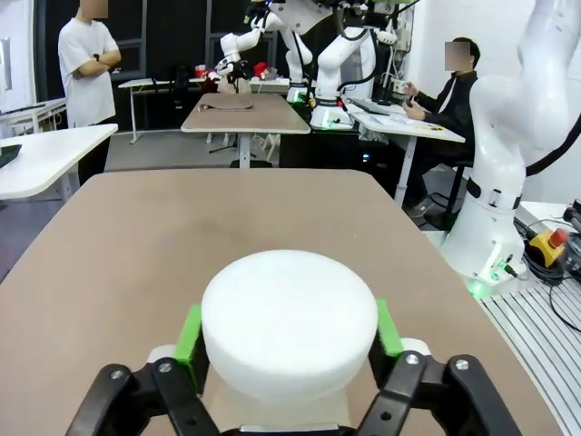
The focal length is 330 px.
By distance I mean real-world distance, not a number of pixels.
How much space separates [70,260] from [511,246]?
0.769 meters

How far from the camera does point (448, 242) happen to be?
0.633 meters

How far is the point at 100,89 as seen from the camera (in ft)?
6.089

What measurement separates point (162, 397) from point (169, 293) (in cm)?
26.4

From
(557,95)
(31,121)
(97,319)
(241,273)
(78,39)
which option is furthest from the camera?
(31,121)

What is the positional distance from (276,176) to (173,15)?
4143mm

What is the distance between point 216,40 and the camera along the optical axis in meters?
3.735

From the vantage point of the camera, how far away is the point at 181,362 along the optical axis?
98mm

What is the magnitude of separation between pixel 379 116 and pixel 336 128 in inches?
15.40

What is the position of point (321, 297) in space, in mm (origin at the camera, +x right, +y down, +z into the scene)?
(11, 24, 107)

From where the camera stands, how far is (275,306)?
0.341 ft

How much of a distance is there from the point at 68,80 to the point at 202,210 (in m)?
1.984

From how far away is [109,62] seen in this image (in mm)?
1835

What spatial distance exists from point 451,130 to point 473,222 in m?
1.532

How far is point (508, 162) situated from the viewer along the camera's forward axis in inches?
19.55

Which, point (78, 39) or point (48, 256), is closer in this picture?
point (48, 256)

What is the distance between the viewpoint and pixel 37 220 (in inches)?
79.99

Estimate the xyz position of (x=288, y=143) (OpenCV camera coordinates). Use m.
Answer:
(-0.009, -0.474, 1.912)

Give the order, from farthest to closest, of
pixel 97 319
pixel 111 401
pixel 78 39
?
1. pixel 78 39
2. pixel 97 319
3. pixel 111 401

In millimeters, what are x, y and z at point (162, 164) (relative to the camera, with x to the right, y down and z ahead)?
(-1271, -593, 3100)

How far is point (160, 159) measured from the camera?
3256 mm

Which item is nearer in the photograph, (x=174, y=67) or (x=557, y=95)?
(x=557, y=95)

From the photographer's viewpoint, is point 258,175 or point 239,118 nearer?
point 258,175
